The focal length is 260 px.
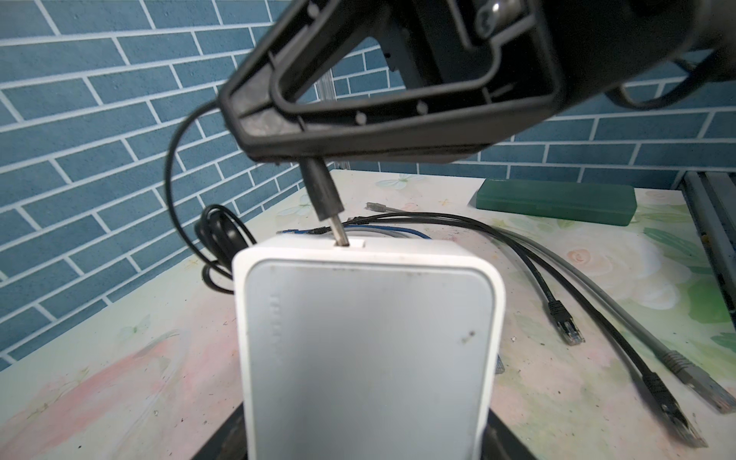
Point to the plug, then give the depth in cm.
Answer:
[322,193], 7.2 cm

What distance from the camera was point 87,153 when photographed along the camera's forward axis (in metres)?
0.40

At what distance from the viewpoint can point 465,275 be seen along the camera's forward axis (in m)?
0.06

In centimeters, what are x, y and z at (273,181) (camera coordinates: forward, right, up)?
(67.2, -22.0, 16.9)

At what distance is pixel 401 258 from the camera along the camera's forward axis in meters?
0.06

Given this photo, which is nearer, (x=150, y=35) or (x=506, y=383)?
(x=506, y=383)

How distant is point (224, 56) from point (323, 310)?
650 millimetres

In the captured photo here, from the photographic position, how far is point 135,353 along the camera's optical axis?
0.34 meters

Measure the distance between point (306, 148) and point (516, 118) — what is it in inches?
2.12

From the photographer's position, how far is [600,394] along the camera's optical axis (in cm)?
20.5

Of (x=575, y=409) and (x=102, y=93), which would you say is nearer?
(x=575, y=409)

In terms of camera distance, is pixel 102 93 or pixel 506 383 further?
pixel 102 93

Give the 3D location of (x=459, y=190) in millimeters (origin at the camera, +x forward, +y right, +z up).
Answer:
(518, 204, 113)

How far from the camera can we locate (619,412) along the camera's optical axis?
0.636 ft

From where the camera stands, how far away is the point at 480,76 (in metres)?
0.06

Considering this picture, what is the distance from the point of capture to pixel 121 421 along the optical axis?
26.7cm

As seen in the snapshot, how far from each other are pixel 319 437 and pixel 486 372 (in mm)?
47

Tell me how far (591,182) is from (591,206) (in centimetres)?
19.1
